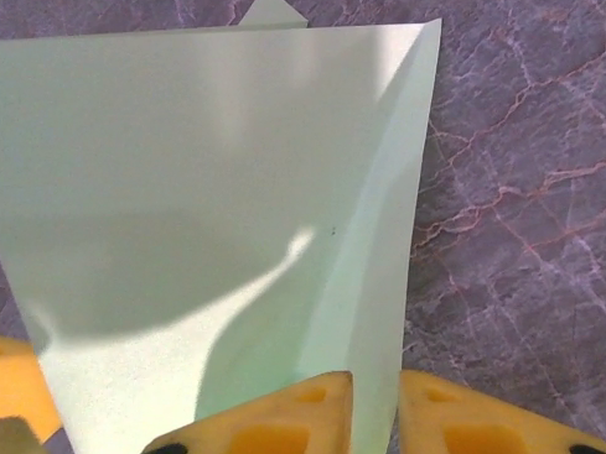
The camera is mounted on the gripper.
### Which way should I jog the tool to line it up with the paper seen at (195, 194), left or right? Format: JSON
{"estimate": "left"}

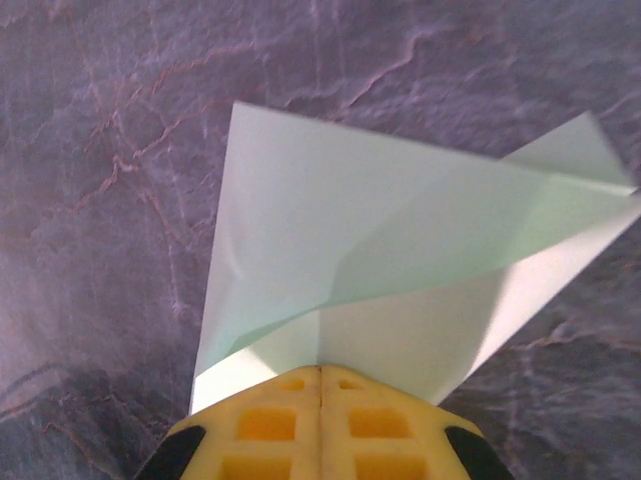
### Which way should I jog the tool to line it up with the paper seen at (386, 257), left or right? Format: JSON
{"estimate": "right"}

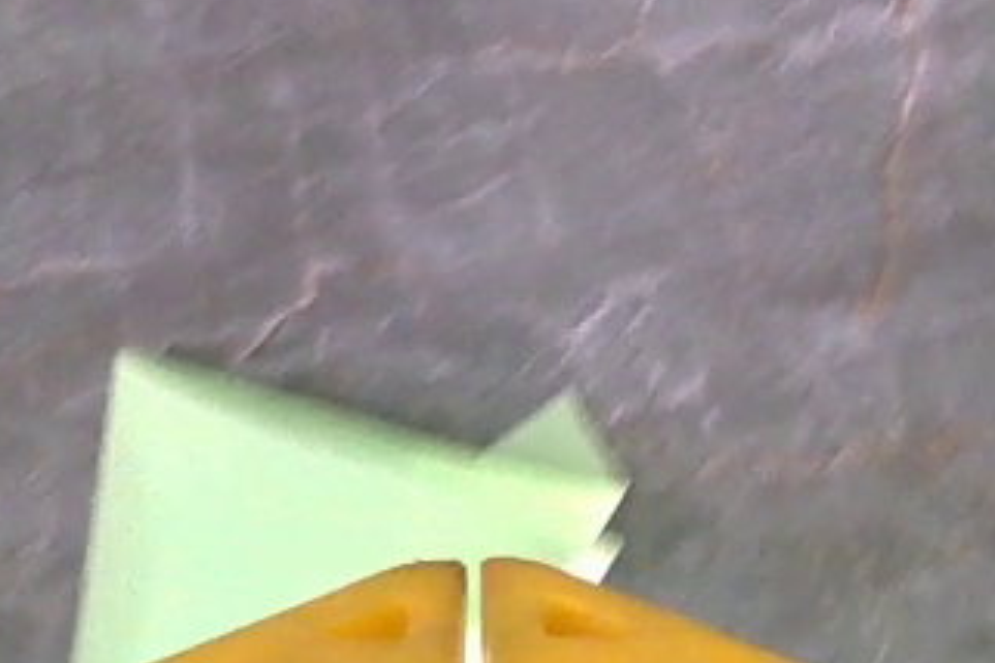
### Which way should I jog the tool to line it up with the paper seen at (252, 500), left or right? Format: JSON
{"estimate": "left"}

